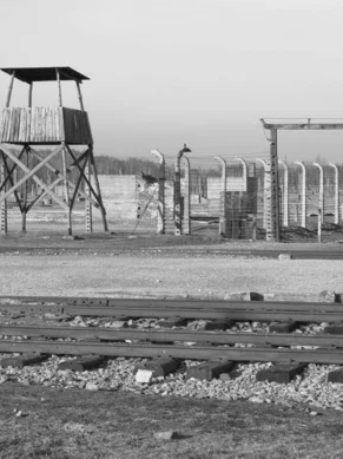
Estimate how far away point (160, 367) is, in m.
10.688
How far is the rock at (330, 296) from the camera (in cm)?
1710.9
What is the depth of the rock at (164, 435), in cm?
787.9
